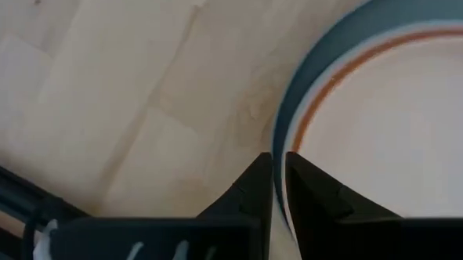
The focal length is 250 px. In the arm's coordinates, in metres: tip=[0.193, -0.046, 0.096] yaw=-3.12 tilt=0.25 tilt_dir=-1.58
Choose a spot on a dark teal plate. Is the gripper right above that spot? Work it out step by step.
Dark teal plate: at (460, 1)
Where the gripper would land: (263, 130)
Error right in the picture ~ 0.149 m
Error up in the picture ~ 0.103 m
Picture right, in the arm's axes = (cos(yaw), sin(yaw)) = (cos(-3.12), sin(-3.12)) = (-1.000, -0.022)
Picture up, in the arm's axes = (-sin(yaw), cos(yaw)) = (0.022, -1.000)
Move = error right * picture right + error up * picture up = 0.149 * (-1.000, -0.022) + 0.103 * (0.022, -1.000) = (-0.147, -0.106) m
Target = tip + move = (0.193, -0.046) + (-0.147, -0.106) = (0.046, -0.152) m
Length of the move = sqrt((-0.147)**2 + (-0.106)**2) = 0.181 m
Lined up (within 0.02 m)? 0.181 >= 0.02, so no
